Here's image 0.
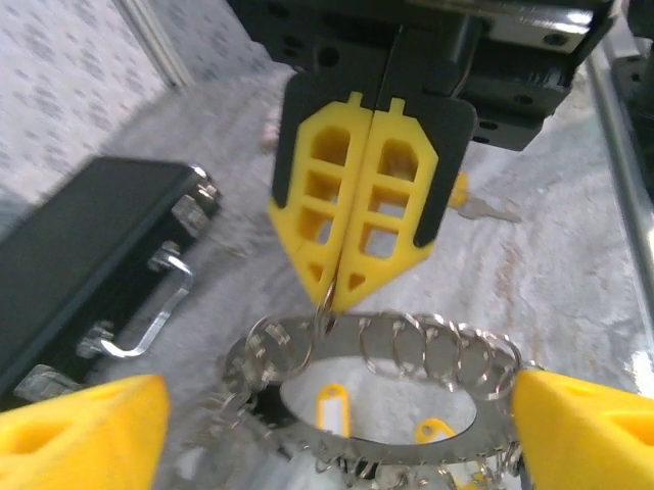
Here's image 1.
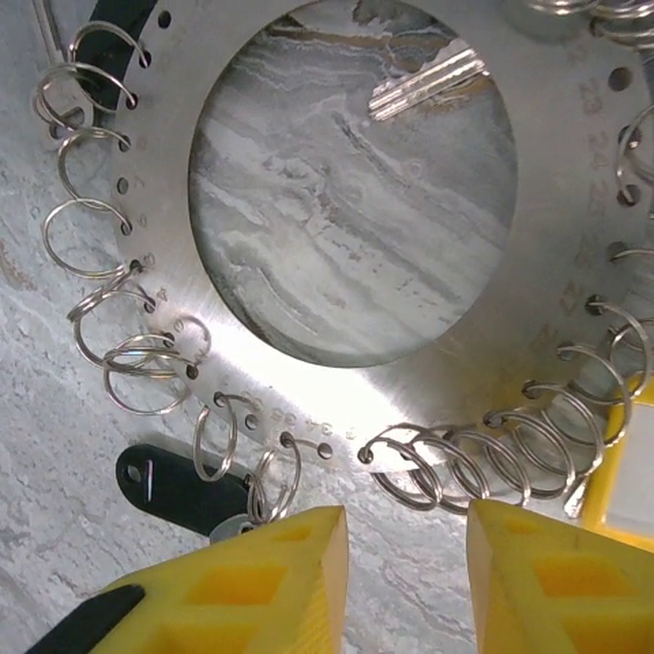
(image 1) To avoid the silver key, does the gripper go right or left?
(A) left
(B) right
A
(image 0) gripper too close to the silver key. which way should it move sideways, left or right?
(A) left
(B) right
A
